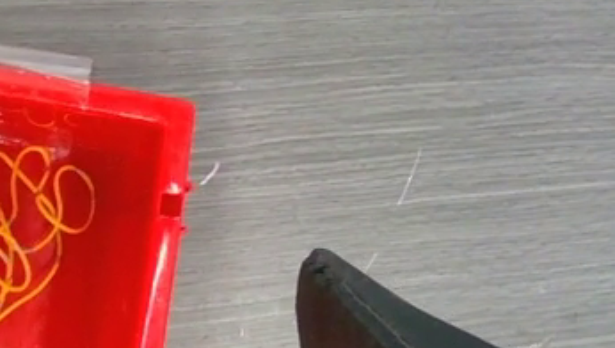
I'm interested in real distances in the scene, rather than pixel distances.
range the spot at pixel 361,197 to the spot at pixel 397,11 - 8.8 centimeters
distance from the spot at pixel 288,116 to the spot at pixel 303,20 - 4.4 centimeters
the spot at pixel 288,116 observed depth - 34.5 centimeters
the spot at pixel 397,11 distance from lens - 36.9 centimeters
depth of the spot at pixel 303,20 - 35.1 centimeters
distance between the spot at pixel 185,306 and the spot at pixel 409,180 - 11.7 centimeters
